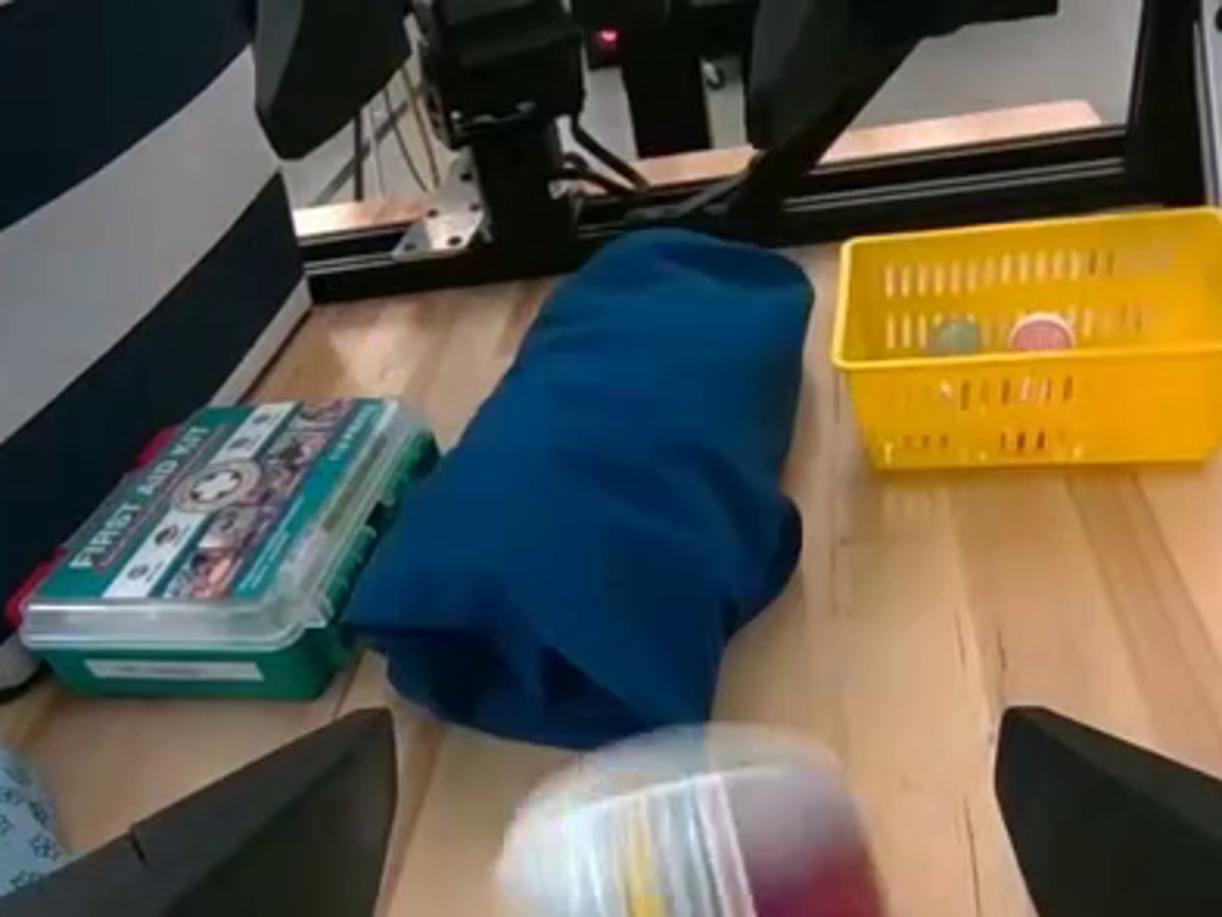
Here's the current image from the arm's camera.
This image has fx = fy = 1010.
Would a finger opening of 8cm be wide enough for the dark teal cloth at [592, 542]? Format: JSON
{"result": false}
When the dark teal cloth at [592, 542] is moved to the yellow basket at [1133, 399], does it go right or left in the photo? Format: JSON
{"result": "right"}
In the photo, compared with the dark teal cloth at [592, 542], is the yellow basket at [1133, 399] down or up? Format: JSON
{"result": "up"}
